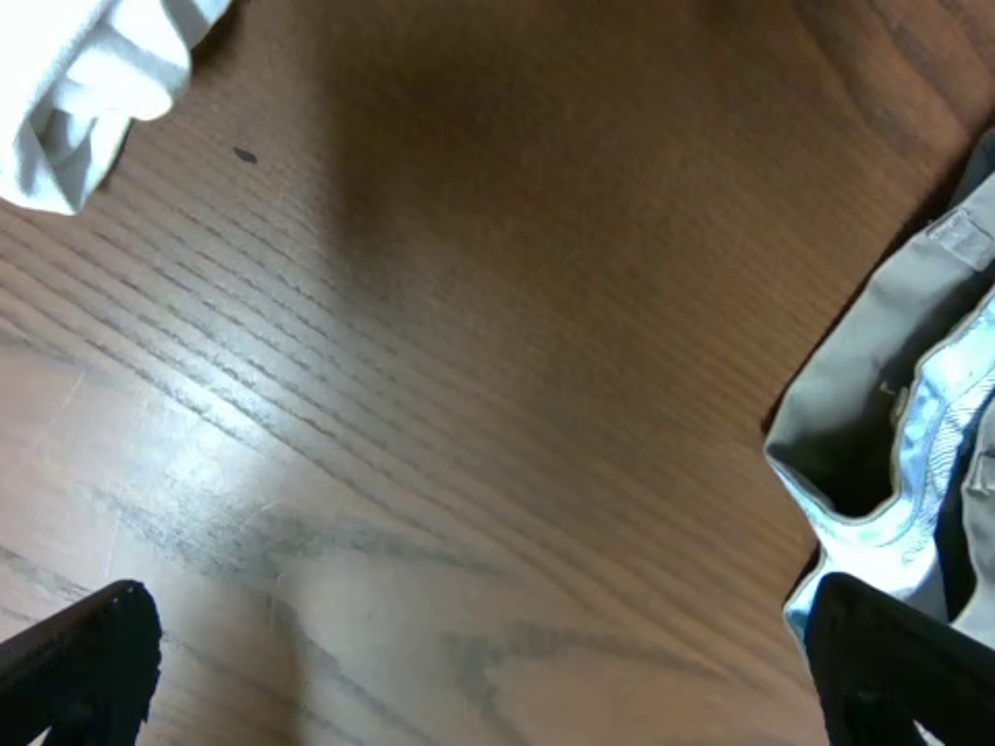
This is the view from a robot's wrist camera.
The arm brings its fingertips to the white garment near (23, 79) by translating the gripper 3.5 in to the left, 2.6 in up and 2.9 in forward.
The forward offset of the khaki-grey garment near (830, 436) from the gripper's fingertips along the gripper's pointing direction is 5.0 in.
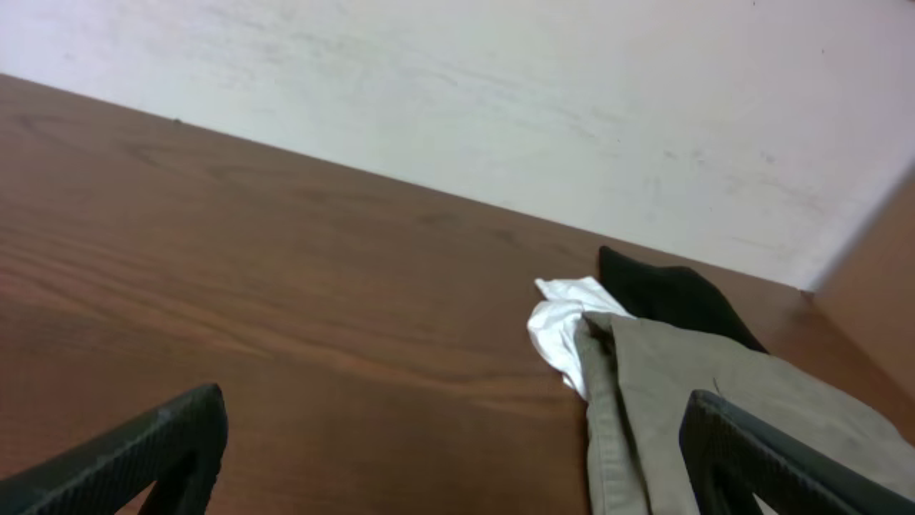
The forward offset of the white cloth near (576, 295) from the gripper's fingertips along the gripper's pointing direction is 13.2 in.
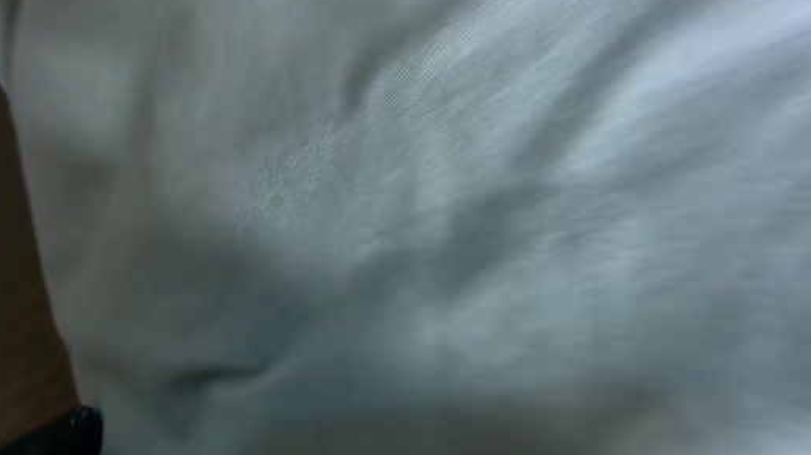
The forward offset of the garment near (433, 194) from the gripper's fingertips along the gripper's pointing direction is 1.9 in.
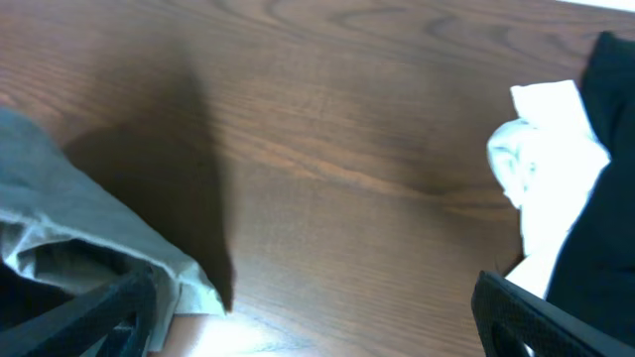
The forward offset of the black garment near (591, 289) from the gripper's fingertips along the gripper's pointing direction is 6.5 in.
